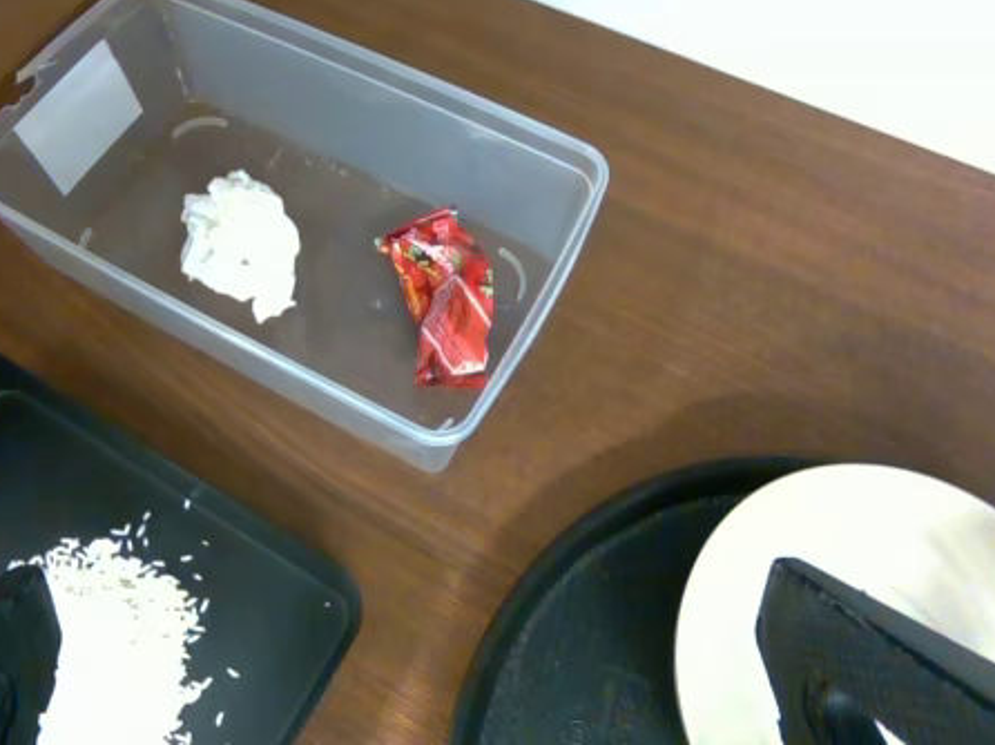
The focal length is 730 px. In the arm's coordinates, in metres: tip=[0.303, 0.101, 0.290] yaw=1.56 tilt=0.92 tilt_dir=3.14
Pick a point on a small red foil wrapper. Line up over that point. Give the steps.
Small red foil wrapper: pixel (436, 253)
Spot straight below the gripper: (414, 675)
Gap right in the picture: about 0.011 m
Gap up in the picture: about 0.227 m
Picture right, in the arm's axes = (cos(yaw), sin(yaw)) = (cos(1.56), sin(1.56)) = (0.011, 1.000)
Picture up, in the arm's axes = (-sin(yaw), cos(yaw)) = (-1.000, 0.011)
Move = gap right * picture right + gap up * picture up = 0.011 * (0.011, 1.000) + 0.227 * (-1.000, 0.011) = (-0.227, 0.013) m
New position = tip + move = (0.303, 0.101) + (-0.227, 0.013) = (0.076, 0.114) m
Length of the move = sqrt((-0.227)^2 + 0.013^2) = 0.227 m
Lined up to begin with (within 0.02 m)? 0.227 >= 0.02, so no
